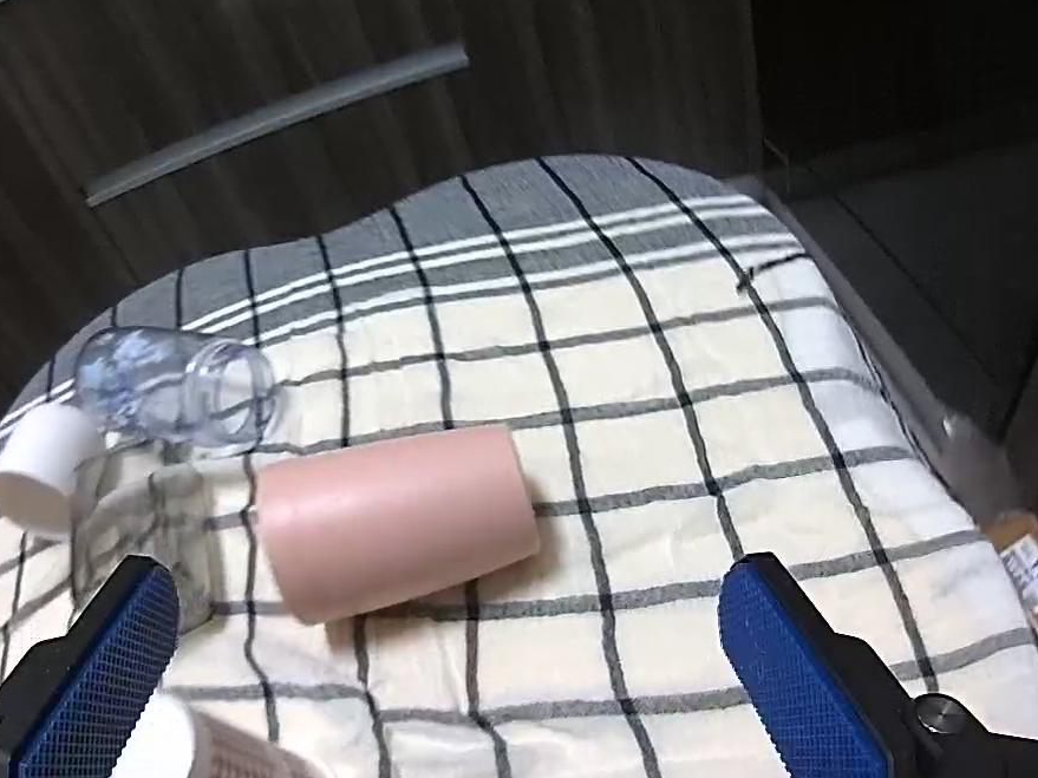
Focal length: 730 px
| grip width for the pink cup | 0.065m |
| depth to the pink cup | 0.276m |
| length (the pink cup) | 0.105m |
